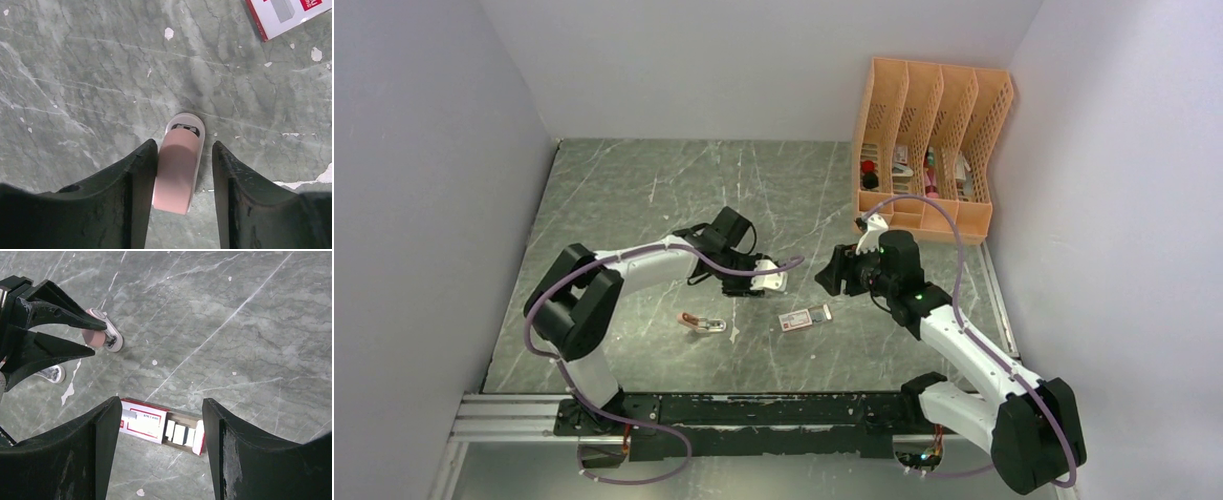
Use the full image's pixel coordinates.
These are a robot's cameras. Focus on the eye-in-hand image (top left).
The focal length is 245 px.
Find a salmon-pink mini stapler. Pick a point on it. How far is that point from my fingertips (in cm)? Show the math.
Where the fingertips would meet: at (184, 145), depth ≈ 14.9 cm
Salmon-pink mini stapler: at (177, 172), depth ≈ 12.8 cm
Forward = object depth - fingertip depth = 12.8 - 14.9 = -2.1 cm
Right of the fingertips ≈ -0.3 cm
Down from the fingertips ≈ 1.2 cm
Distance = √(forward² + right² + down²) = √((-2.1)² + (-0.3)² + 1.2²) = 2.4 cm
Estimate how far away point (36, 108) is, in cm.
19.9
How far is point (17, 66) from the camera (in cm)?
19.4
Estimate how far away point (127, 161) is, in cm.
10.6
